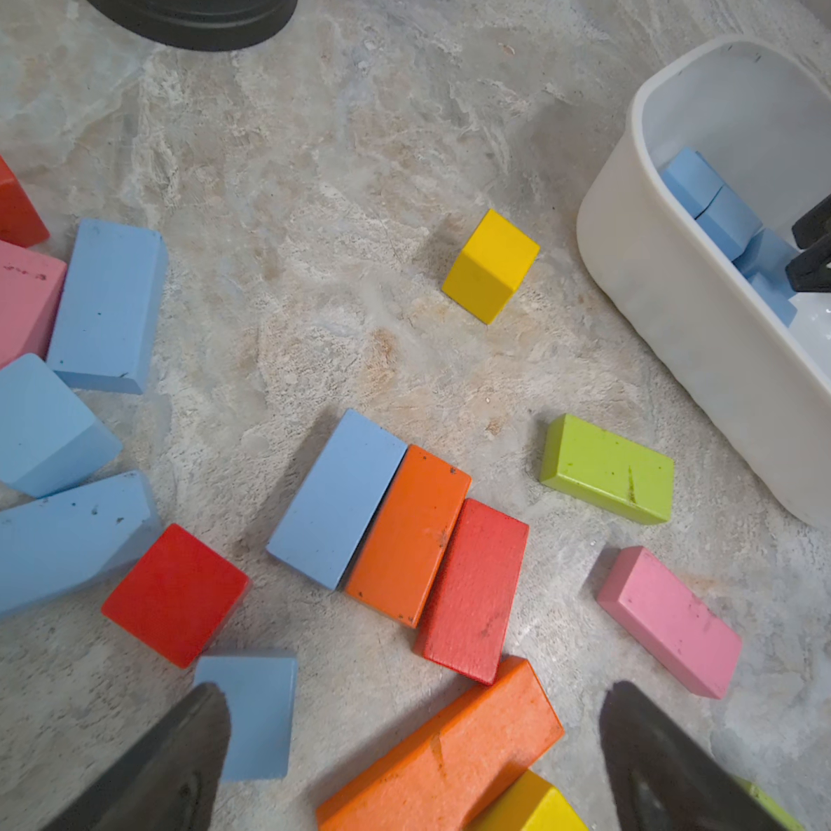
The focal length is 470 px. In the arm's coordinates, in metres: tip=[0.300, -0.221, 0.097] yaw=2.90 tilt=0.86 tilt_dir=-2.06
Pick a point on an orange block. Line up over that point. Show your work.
Orange block: at (449, 753)
Where the gripper would land: (357, 661)
Error right in the picture: about 0.030 m
Error up in the picture: about -0.026 m
Picture right, in the arm's axes = (cos(yaw), sin(yaw)) = (cos(2.90), sin(2.90)) = (-0.971, 0.239)
Picture up, in the arm's axes = (-sin(yaw), cos(yaw)) = (-0.239, -0.971)
Move = error right * picture right + error up * picture up = 0.030 * (-0.971, 0.239) + (-0.026) * (-0.239, -0.971) = (-0.023, 0.032) m
Target = tip + move = (0.300, -0.221) + (-0.023, 0.032) = (0.277, -0.189) m
Distance to move = sqrt((-0.023)^2 + 0.032^2) = 0.039 m
Lined up to begin with (within 0.02 m)? 0.039 >= 0.02, so no
